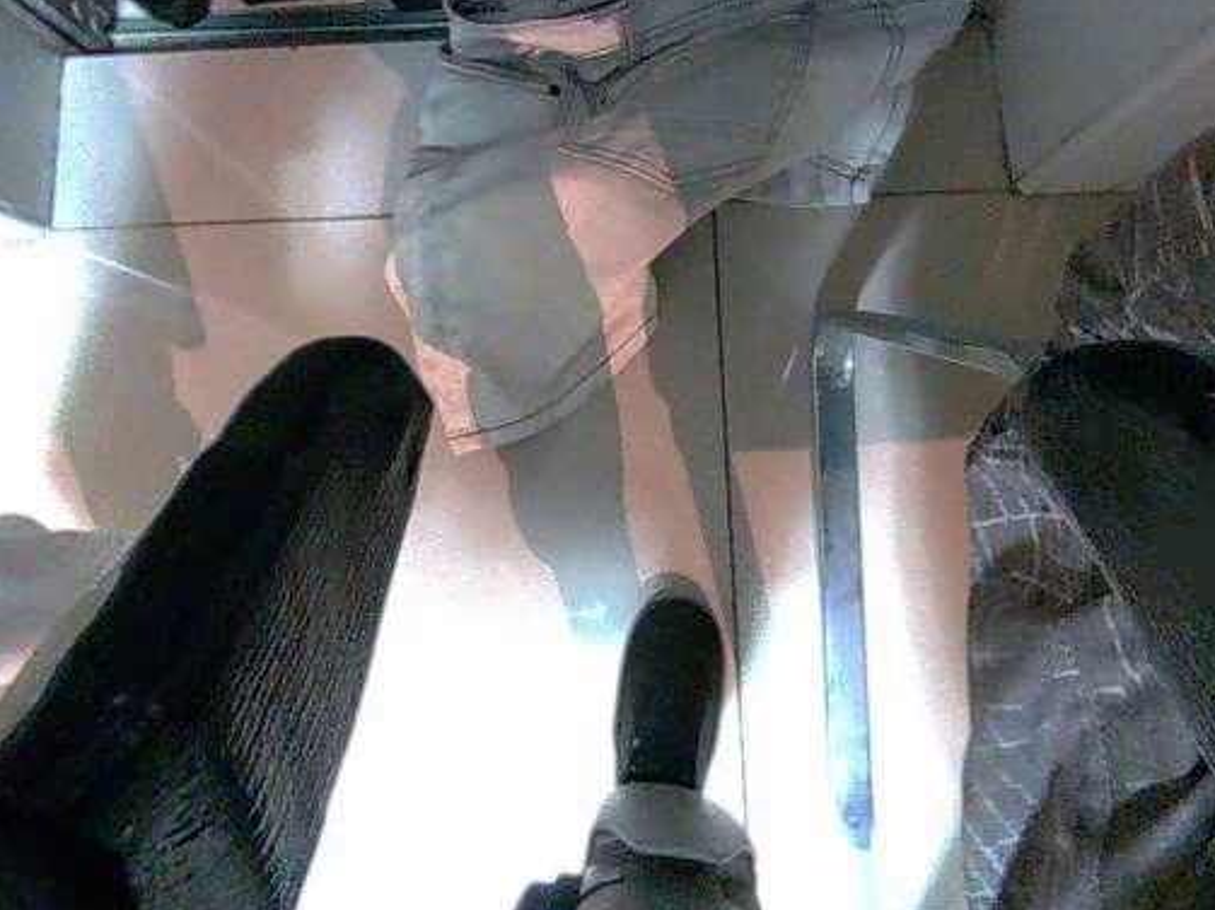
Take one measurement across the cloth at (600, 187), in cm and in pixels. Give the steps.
True span ≈ 33.0 cm
Edges: (394, 226), (899, 131)
Apparent span = √((899 − 394)² + (226 − 131)²) = 514 px
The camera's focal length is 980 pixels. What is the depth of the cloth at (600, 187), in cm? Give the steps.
Distance from the camera = focal length × true span ÷ apparent span = 980 × 33.0 ÷ 514 = 62.9 cm
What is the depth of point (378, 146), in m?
0.668
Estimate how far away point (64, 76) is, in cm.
68.3
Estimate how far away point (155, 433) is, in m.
0.654
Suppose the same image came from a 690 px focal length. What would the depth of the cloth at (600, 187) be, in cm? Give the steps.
Distance from the camera = focal length × true span ÷ apparent span = 690 × 33.0 ÷ 514 = 44.3 cm
